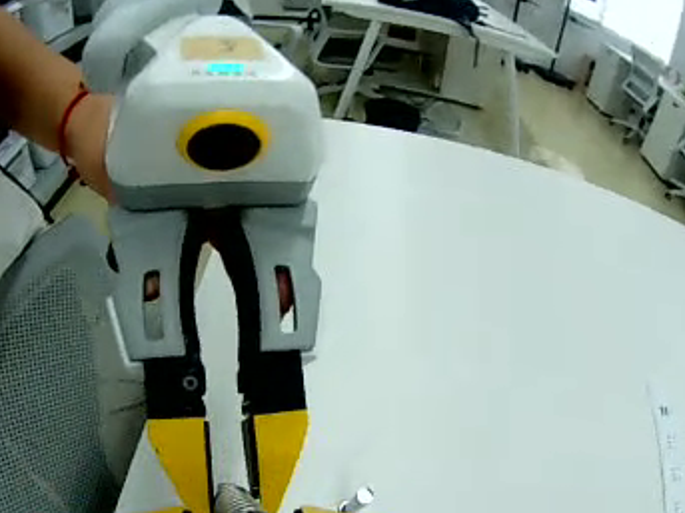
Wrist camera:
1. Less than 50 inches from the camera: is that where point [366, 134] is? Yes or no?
yes
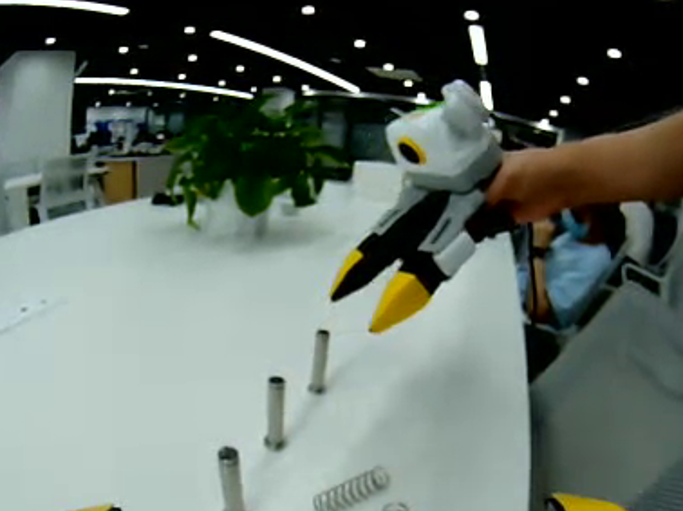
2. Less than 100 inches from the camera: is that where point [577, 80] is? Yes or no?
no
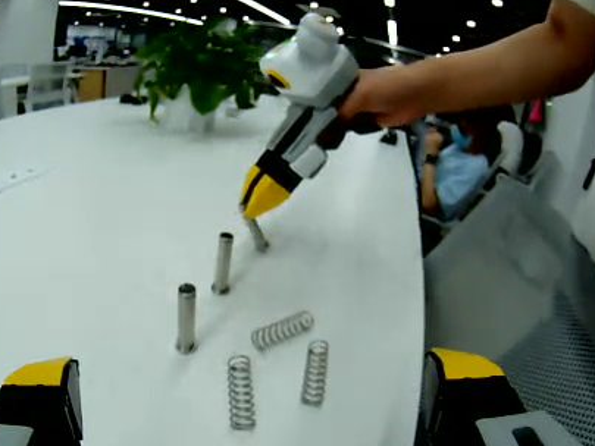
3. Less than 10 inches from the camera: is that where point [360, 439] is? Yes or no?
yes
